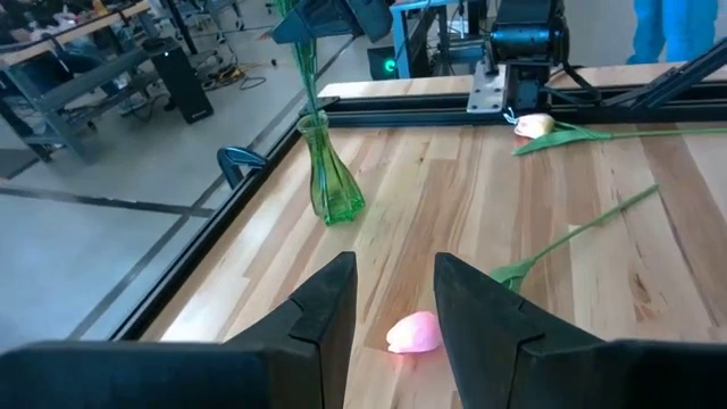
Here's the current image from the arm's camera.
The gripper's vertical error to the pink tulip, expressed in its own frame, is 14.3 cm down.
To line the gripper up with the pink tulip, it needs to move 2.8 cm to the right.
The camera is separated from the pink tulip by 30.0 cm.
